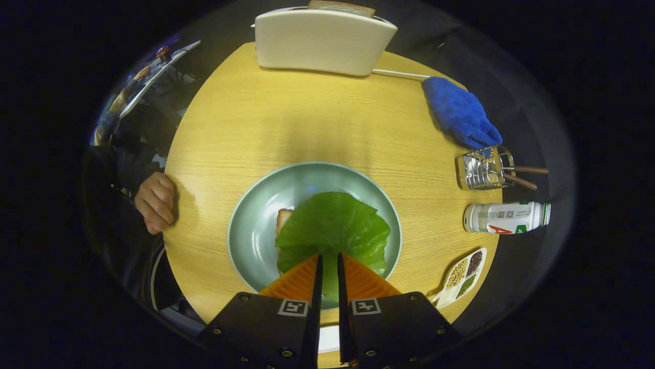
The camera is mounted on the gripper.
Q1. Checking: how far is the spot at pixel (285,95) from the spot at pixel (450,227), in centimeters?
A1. 37.4 centimeters

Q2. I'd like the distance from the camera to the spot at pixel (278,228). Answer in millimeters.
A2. 174 millimeters

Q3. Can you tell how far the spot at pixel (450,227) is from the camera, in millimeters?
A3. 237 millimeters

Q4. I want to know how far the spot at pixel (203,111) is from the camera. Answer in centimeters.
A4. 19.1 centimeters

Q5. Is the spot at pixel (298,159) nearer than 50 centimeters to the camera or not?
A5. yes

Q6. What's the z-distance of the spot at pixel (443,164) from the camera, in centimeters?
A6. 24.4 centimeters

